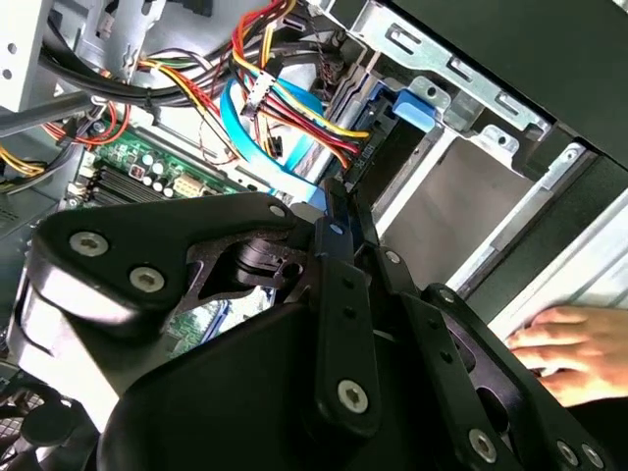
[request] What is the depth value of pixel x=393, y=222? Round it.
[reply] 33 cm
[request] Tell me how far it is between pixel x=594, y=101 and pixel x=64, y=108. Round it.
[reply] 28 cm
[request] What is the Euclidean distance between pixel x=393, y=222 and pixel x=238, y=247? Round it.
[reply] 24 cm
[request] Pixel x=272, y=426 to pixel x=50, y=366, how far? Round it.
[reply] 5 cm
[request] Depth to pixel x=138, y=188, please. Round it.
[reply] 31 cm
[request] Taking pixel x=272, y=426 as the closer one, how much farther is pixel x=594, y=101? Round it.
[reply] 7 cm
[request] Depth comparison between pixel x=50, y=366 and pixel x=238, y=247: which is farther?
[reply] Pixel x=238, y=247
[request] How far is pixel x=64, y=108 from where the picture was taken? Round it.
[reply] 24 cm
